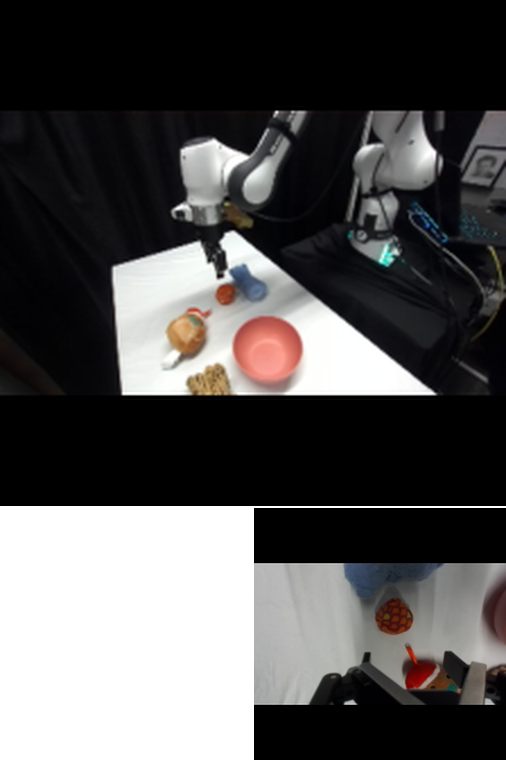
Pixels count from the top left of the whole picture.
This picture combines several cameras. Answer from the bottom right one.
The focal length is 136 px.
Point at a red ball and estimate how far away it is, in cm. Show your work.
Position in the image: (393, 616)
Endpoints: (381, 631), (406, 606)
Apparent size = √((406 − 381)² + (631 − 606)²) = 35 px
True size ≈ 6.0 cm
Distance = focal length × true size / apparent size = 136 × 6.0 / 35 = 23.3 cm
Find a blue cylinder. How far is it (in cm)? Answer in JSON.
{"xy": [391, 578], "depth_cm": 22.0}
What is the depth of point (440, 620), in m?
0.276
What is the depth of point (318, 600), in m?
0.271
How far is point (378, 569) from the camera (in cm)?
19.0
